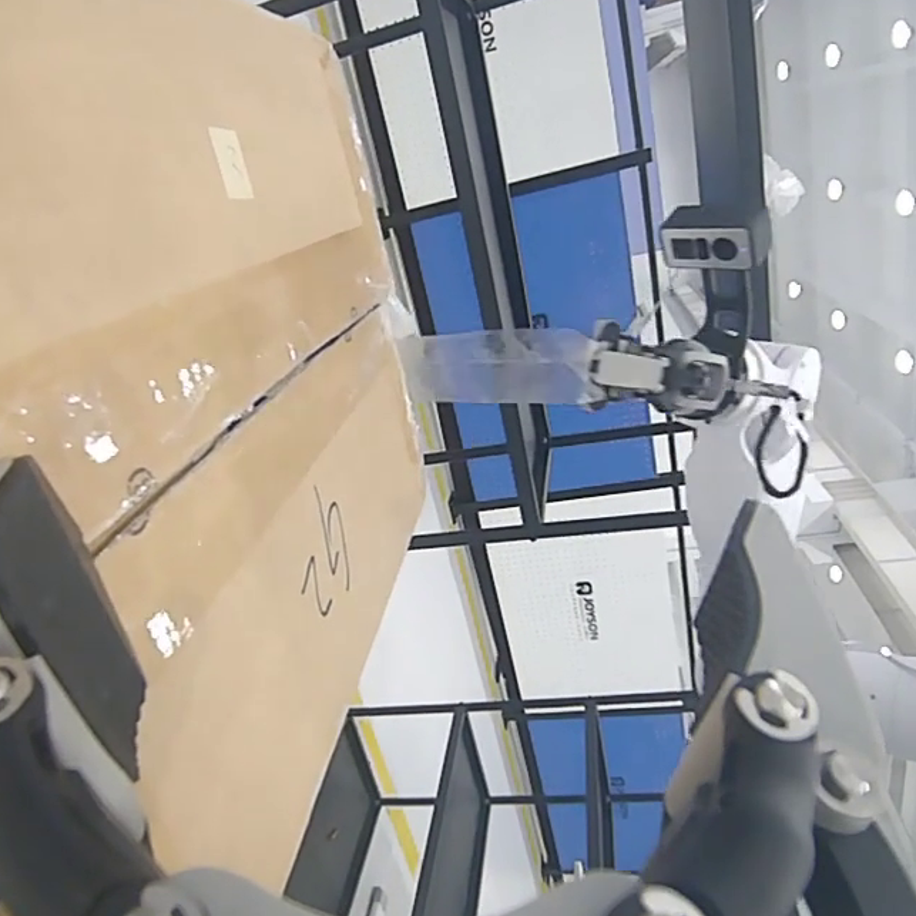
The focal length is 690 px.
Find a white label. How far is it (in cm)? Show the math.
Location: (224, 140)
Opposite edges: (221, 128), (241, 199)
Size in the image = √((241 − 221)² + (199 − 128)²) = 74 px
True size ≈ 2.1 cm
Depth = focal length × true size ÷ size in the image = 690 × 2.1 ÷ 74 = 19.6 cm
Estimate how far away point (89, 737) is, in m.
0.081
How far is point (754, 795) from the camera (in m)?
0.071
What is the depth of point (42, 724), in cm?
7.4
